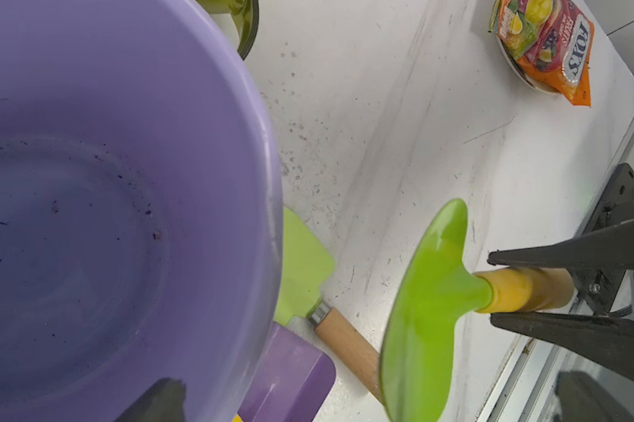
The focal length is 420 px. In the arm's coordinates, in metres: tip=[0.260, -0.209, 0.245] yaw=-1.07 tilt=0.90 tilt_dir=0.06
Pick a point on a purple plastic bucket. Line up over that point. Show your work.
Purple plastic bucket: at (11, 193)
Spot straight below the gripper: (201, 334)
Error right in the picture ≈ -0.118 m
Error up in the picture ≈ 0.077 m
Picture right, in the arm's axes = (cos(yaw), sin(yaw)) = (cos(-1.07), sin(-1.07)) = (0.480, -0.877)
Picture up, in the arm's axes = (-sin(yaw), cos(yaw)) = (0.877, 0.480)
Move = error right × picture right + error up × picture up = -0.118 × (0.480, -0.877) + 0.077 × (0.877, 0.480) = (0.011, 0.140) m
New position = tip + move = (0.260, -0.209) + (0.011, 0.140) = (0.271, -0.069) m
Length of the move = √(0.011² + 0.140²) = 0.140 m
Lined up before the move (within 0.02 m)? 0.140 ≥ 0.02, so no
